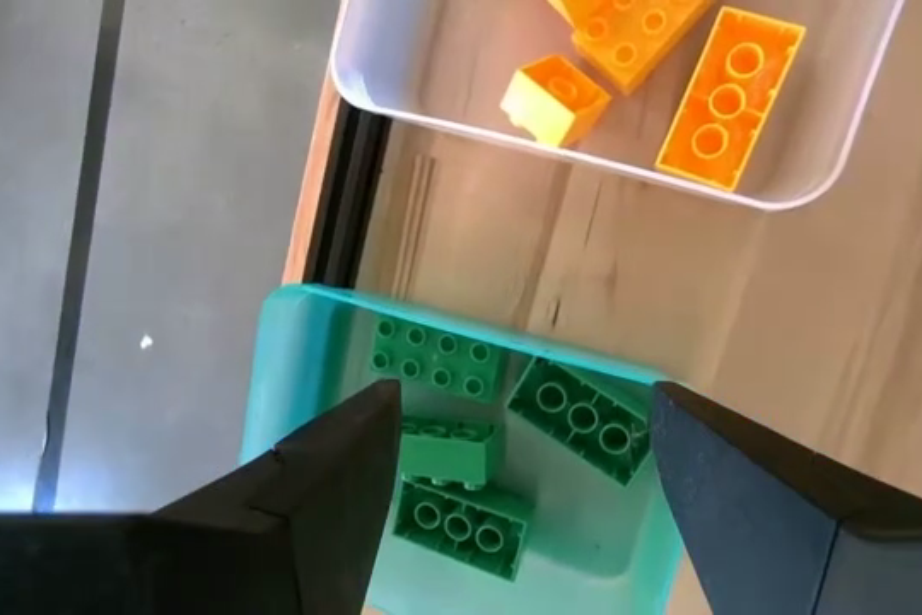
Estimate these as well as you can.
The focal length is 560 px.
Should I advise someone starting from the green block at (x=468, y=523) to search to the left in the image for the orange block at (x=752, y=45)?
no
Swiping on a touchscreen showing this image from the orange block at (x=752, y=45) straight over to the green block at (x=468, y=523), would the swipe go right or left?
left
